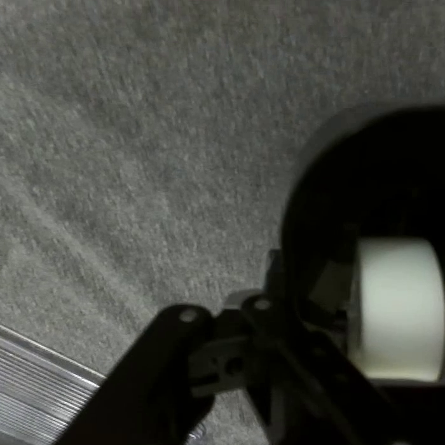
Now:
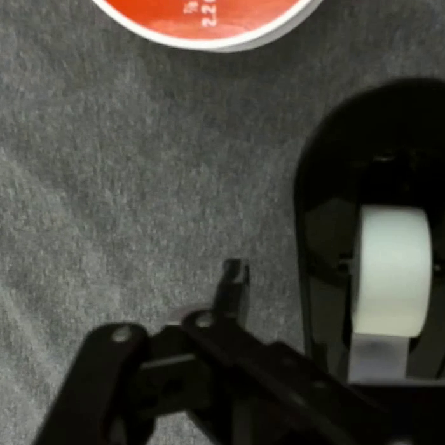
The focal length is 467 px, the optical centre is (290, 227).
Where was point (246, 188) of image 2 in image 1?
[258, 44]
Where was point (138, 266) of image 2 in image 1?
[174, 165]
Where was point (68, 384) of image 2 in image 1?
on the gripper
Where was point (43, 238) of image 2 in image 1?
[76, 162]
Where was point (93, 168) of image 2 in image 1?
[98, 72]
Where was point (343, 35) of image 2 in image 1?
out of view
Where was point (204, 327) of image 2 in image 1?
on the gripper
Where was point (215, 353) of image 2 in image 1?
on the gripper
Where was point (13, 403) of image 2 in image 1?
[104, 335]
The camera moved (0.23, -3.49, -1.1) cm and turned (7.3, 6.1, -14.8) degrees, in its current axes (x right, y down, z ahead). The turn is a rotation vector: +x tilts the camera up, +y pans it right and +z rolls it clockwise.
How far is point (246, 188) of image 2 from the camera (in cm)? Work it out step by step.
Same point in image 1: (258, 44)
Lens distortion: small
Without the rotation = (258, 44) rotated by (-7.3, -6.1, 14.8) degrees = (249, 100)
Parallax in y = 100 - 188 = -88 px
Pixels from centre = 100 - 227 = -127 px
Depth = (focal length * move down - pixels from centre * move ahead) / parallax = (467 * (-3.49) - (-127) * (-1.1)) / (-88) = (-1629.83 - 139.7) / (-88) = -1769.53 / (-88) = 20.1 cm
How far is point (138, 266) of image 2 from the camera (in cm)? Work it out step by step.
Same point in image 1: (174, 165)
Lens distortion: small
Without the rotation = (174, 165) rotated by (-7.3, -6.1, 14.8) degrees = (135, 189)
Parallax in y = 189 - 266 = -77 px
Pixels from centre = 189 - 227 = -38 px
Depth = (focal length * move down - pixels from centre * move ahead) / parallax = (467 * (-3.49) - (-38) * (-1.1)) / (-77) = (-1629.83 - 41.8) / (-77) = -1671.63 / (-77) = 21.7 cm
